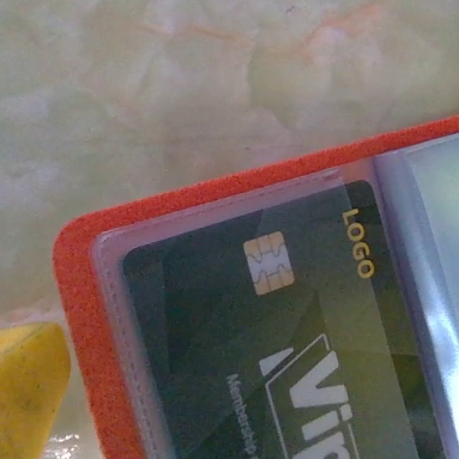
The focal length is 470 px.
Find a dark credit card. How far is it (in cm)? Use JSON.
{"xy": [277, 334], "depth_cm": 9.3}
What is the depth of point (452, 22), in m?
0.124
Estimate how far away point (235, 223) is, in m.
0.093
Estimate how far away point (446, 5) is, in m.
0.123
